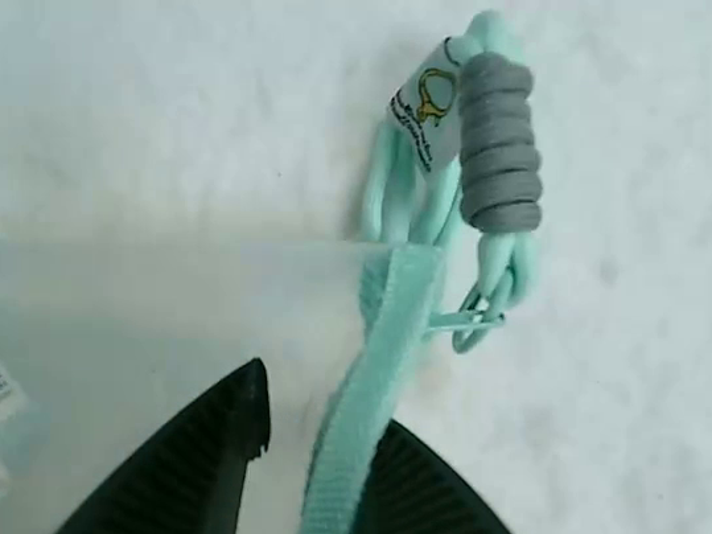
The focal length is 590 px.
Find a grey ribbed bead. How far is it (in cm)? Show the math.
Pixel: (501, 132)
Opposite edges: (461, 144), (533, 142)
Apparent size = √((533 - 461)² + (144 - 142)²) = 72 px
Real size ≈ 1.5 cm
Depth = focal length × real size / apparent size = 590 × 1.5 / 72 = 12.3 cm
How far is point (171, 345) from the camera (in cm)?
15.1
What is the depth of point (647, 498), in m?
0.166
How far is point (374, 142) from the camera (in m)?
0.181
